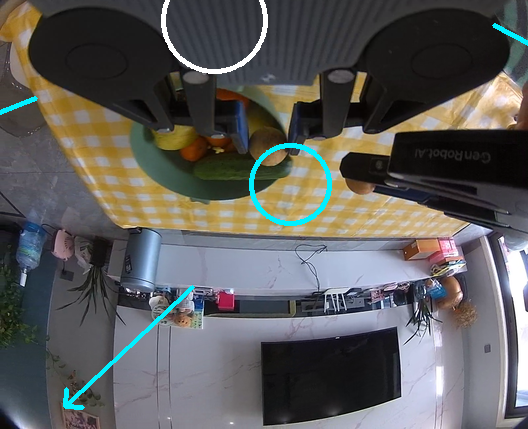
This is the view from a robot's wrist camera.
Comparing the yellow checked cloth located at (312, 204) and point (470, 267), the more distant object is point (470, 267).
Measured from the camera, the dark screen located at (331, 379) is 1.54 m away.
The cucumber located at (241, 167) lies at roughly 0.30 m from the camera.
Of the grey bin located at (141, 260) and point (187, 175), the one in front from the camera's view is point (187, 175).
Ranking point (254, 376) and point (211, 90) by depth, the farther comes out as point (254, 376).
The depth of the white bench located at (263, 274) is 1.78 m.
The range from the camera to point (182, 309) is 1.67 m.
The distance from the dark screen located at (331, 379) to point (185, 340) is 1.18 m.
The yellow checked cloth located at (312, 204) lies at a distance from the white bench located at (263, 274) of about 1.34 m.
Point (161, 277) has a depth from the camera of 1.64 m.
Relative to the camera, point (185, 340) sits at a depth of 1.66 m.
